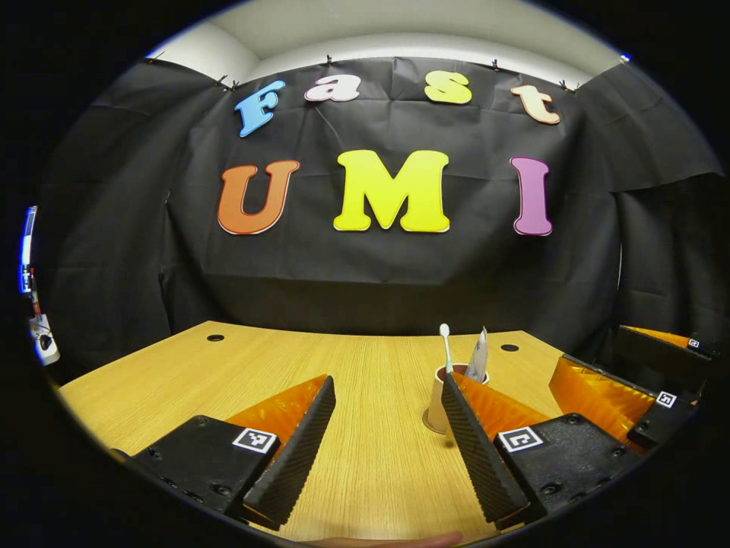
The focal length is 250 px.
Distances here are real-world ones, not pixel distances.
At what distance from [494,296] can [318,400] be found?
66.1cm

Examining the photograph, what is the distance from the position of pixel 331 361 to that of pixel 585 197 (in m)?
0.996

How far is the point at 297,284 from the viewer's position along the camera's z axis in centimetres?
68.0

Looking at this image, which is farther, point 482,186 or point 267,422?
point 482,186

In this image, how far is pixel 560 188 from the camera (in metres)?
0.578

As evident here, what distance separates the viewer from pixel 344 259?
667mm

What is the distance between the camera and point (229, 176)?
70.6 centimetres

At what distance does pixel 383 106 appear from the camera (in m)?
0.656

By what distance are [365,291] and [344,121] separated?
64.4cm

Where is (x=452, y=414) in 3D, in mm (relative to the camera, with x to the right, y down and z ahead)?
(41, 79, 95)

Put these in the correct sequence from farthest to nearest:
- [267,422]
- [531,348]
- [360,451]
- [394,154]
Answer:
1. [394,154]
2. [531,348]
3. [360,451]
4. [267,422]

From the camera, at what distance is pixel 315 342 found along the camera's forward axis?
58.4 centimetres

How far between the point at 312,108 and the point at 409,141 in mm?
401

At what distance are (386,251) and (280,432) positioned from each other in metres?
0.609

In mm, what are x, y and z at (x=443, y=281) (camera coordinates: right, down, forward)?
(215, 22, 641)

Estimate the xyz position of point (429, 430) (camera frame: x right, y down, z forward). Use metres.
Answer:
(0.078, 0.233, 0.249)

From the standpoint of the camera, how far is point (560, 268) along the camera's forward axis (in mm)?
594

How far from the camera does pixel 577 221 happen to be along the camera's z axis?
569 millimetres

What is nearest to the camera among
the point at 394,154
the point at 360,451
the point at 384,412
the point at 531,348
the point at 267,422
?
the point at 267,422

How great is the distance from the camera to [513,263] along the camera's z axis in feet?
2.032

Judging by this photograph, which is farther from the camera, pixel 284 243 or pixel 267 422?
pixel 284 243

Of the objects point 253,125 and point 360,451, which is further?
point 253,125

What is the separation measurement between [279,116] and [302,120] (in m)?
0.114
